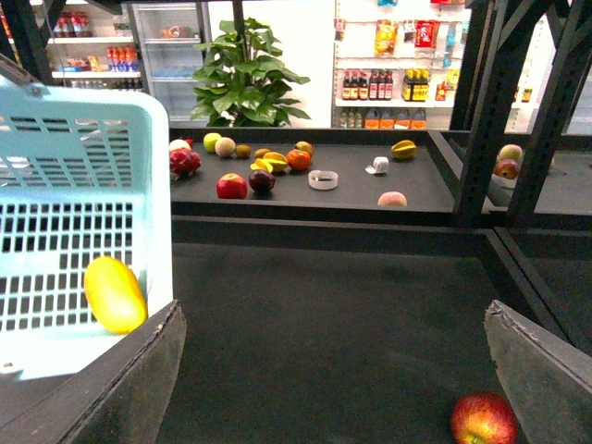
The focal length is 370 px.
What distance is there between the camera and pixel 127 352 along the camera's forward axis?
0.076m

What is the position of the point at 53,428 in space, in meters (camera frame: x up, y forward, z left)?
(-0.032, 0.058, 0.039)

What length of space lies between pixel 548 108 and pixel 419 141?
797 mm

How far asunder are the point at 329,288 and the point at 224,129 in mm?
1081

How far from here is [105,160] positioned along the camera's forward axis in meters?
0.450

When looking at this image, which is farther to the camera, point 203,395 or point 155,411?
point 203,395

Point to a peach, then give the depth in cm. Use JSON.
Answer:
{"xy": [391, 200], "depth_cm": 102.6}

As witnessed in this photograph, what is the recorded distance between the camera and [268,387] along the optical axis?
58.0cm

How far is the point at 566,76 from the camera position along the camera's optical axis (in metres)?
0.710

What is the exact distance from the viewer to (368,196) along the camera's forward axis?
1148 mm

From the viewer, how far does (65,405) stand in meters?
0.063

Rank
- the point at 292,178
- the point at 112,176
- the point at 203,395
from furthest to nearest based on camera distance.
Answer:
the point at 292,178, the point at 203,395, the point at 112,176

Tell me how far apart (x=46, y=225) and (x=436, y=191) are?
1.043 m

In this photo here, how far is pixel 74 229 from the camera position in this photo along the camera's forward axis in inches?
19.67

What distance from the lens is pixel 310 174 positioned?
125.9cm

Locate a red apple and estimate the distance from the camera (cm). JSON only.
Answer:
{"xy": [484, 420], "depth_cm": 46.2}

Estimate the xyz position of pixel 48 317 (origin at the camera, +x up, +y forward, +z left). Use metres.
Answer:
(-0.115, 0.460, 0.313)

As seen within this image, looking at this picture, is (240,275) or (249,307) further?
(240,275)

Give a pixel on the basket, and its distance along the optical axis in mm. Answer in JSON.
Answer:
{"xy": [93, 232], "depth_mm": 489}

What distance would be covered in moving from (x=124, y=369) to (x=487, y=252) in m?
0.872
